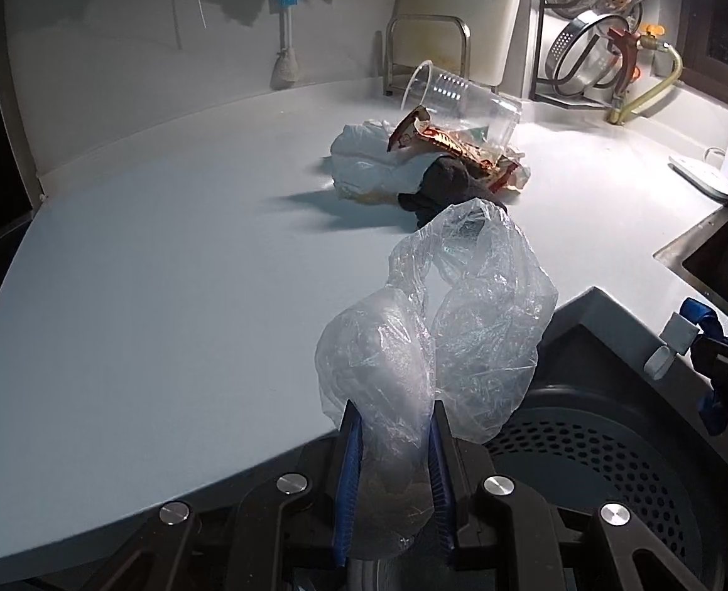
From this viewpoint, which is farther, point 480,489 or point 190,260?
point 190,260

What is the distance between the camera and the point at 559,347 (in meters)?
0.267

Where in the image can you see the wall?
[117,26]

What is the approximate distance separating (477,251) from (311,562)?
0.121 meters

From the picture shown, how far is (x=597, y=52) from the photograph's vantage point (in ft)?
1.445

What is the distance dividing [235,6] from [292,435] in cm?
64.1

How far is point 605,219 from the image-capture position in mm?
311

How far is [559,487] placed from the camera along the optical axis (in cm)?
30.6

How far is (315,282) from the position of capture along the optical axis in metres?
0.252

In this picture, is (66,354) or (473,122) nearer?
(66,354)

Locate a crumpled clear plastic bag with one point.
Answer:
(445, 326)

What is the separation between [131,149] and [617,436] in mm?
735

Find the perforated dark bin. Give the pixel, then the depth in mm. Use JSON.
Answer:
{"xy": [597, 458], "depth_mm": 268}

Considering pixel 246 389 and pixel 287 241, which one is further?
pixel 287 241

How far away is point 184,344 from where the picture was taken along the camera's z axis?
215 mm

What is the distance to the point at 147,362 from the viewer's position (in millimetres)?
204

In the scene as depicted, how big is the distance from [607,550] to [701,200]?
0.562 metres

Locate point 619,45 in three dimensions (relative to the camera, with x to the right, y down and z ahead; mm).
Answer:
(365, -381, 385)

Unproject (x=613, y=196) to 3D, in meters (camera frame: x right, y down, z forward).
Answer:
(0.274, -0.115, 0.353)

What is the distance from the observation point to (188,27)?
1.497 feet
